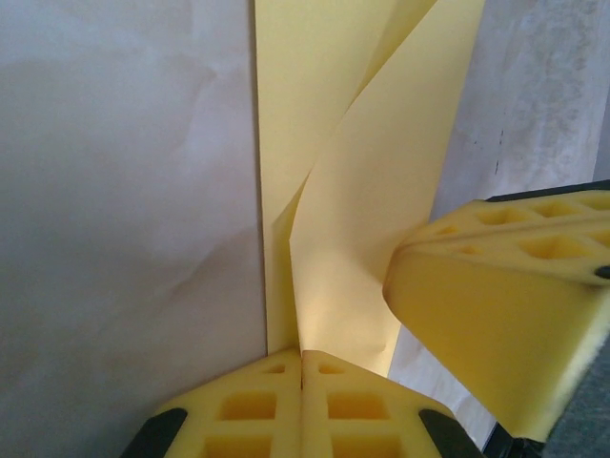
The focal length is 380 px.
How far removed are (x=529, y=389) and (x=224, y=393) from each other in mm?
55

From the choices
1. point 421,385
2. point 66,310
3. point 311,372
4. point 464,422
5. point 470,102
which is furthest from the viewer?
point 464,422

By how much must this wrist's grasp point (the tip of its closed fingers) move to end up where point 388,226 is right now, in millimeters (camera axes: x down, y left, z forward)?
(-36, -25, 13)

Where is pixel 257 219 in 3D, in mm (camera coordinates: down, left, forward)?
(-3, 8, 78)

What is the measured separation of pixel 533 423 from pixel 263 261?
0.191ft

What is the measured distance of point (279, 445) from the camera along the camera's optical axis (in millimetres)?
55

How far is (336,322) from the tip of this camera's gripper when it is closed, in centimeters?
1.5

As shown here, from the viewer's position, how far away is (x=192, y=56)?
61 mm

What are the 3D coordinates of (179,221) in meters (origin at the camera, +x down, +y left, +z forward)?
(-0.002, 0.021, 0.065)

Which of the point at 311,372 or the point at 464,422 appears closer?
the point at 311,372

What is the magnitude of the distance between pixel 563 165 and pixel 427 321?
0.945 ft

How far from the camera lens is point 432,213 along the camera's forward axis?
13.6cm

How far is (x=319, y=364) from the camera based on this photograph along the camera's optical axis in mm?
82

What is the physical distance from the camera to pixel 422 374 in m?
0.16

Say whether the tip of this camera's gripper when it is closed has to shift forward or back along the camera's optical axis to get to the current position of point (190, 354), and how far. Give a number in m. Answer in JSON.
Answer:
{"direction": "back", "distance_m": 0.022}

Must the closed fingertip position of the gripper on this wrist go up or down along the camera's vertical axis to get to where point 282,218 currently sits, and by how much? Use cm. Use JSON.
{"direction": "up", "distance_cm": 3.7}

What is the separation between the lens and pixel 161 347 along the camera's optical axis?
67 millimetres

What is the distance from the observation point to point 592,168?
1.311 ft

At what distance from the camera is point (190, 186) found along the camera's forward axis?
65mm

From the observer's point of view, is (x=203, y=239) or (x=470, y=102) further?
(x=470, y=102)

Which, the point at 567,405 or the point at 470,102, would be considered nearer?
the point at 567,405

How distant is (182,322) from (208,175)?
0.091ft

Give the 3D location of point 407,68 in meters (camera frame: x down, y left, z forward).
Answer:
(-0.046, -0.030, 0.105)

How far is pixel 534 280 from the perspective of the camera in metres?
0.06

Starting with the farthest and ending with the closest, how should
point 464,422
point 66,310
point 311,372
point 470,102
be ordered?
1. point 464,422
2. point 470,102
3. point 311,372
4. point 66,310

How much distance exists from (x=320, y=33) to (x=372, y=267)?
0.196 ft
